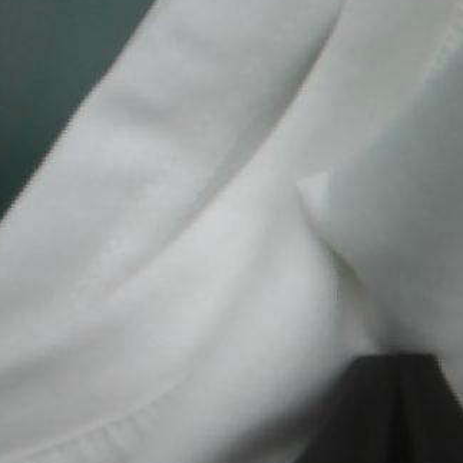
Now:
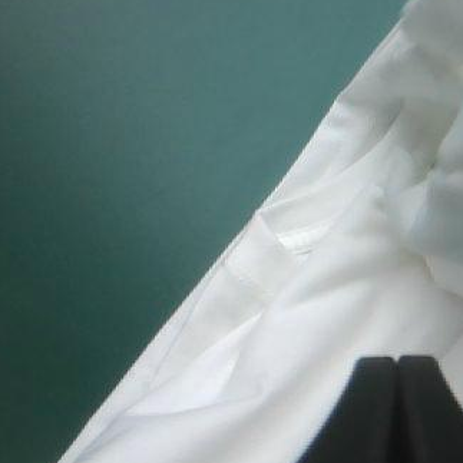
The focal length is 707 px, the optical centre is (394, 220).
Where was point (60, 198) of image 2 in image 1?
out of view
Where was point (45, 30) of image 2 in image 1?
out of view
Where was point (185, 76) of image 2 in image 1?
out of view
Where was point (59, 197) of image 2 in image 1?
out of view
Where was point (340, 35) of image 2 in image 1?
out of view
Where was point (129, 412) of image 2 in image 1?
out of view
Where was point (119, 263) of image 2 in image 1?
out of view
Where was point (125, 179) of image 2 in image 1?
out of view
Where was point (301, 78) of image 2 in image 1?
out of view
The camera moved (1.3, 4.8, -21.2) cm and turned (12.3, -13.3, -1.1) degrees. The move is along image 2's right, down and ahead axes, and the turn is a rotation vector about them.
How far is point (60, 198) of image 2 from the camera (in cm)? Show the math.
Same point in image 1: out of view, so can't triangulate
Depth by eye ≈ 30.9 cm
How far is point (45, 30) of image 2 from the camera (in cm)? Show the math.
Same point in image 1: out of view, so can't triangulate
Depth by eye ≈ 31.6 cm
